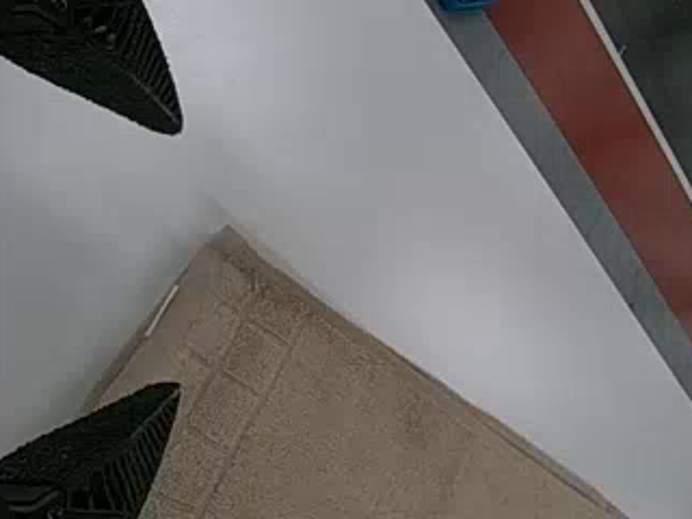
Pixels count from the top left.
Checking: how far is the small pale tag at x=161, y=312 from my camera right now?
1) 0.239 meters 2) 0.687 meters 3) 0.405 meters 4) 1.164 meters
1
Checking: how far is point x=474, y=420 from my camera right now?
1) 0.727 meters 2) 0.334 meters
2
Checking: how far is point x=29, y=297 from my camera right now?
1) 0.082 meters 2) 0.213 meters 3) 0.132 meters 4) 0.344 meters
2
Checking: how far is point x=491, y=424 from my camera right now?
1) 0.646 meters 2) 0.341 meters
2
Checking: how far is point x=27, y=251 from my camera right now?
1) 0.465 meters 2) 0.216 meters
2
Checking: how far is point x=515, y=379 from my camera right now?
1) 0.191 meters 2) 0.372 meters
2
